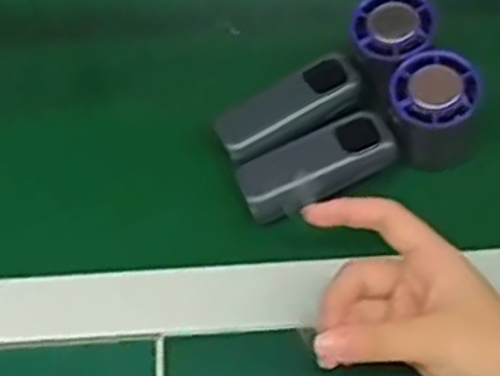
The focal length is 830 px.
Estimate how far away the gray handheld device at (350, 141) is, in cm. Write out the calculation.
Edge pixels: (254, 220), (479, 76)
Actual size ≈ 16.7 cm
Apparent size = √((479 − 254)² + (220 − 76)²) = 267 px
Depth = focal length × actual size ÷ apparent size = 830 × 16.7 ÷ 267 = 51.9 cm
